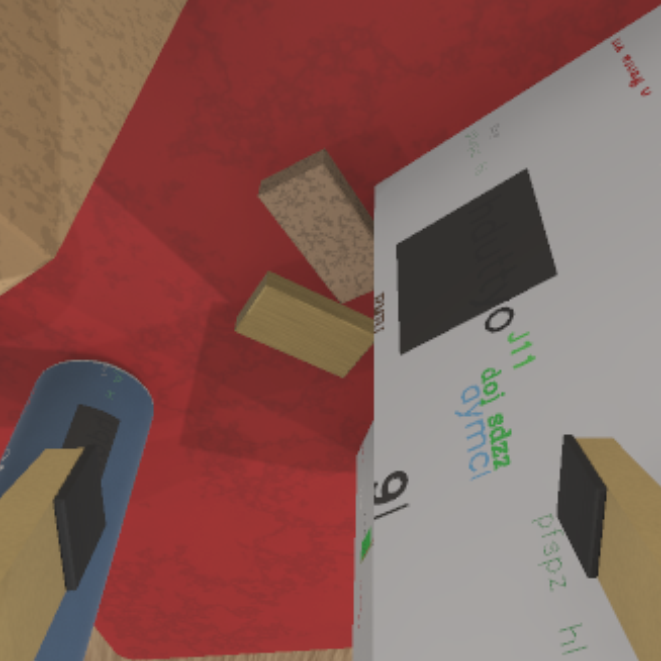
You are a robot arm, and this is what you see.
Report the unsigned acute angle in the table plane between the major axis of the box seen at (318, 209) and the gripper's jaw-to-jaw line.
59 deg
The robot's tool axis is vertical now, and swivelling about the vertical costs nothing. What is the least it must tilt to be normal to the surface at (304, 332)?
0 deg
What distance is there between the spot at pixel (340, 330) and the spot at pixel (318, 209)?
5.9 cm
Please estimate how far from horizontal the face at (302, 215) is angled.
0 deg
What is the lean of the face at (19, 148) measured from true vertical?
0 deg
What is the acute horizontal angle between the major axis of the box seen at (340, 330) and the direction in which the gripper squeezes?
30 deg
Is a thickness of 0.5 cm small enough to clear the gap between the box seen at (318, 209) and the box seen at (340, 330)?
Yep
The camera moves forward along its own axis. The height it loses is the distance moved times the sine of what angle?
47 deg
